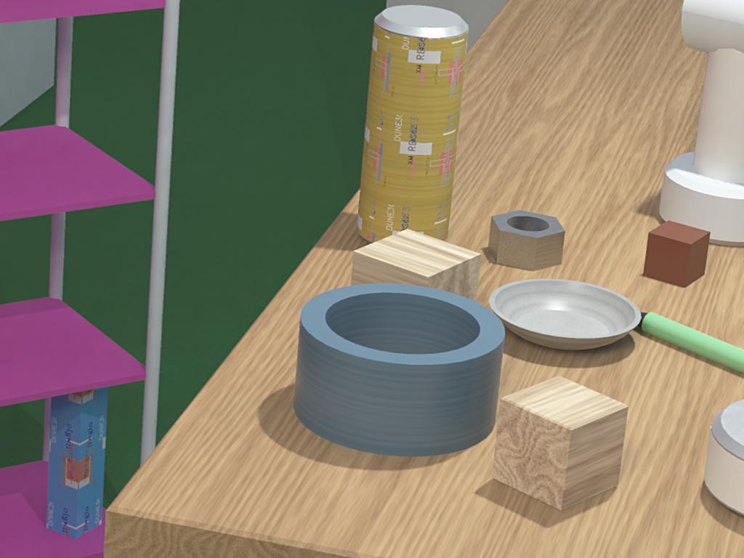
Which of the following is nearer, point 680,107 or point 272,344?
point 272,344

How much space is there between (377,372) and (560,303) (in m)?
0.220

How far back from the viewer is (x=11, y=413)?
300.5 cm

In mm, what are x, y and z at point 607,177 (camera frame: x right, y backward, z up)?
(148, -1613, 64)

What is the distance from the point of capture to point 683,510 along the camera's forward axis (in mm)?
1186

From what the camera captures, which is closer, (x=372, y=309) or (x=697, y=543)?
(x=697, y=543)

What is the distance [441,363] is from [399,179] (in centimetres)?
26.0

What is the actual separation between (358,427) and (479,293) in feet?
0.727

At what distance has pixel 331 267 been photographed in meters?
1.434

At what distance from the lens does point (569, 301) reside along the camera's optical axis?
54.89 inches

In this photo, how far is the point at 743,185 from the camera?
1.513 meters

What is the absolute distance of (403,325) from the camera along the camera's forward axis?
1285mm

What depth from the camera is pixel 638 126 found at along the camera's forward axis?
1716 millimetres

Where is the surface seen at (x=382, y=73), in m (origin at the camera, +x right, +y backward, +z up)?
(0.006, -1.428, 0.115)

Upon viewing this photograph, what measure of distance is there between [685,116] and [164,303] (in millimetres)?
1687

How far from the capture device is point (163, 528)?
1139 millimetres

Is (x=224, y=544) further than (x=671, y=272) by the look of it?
No
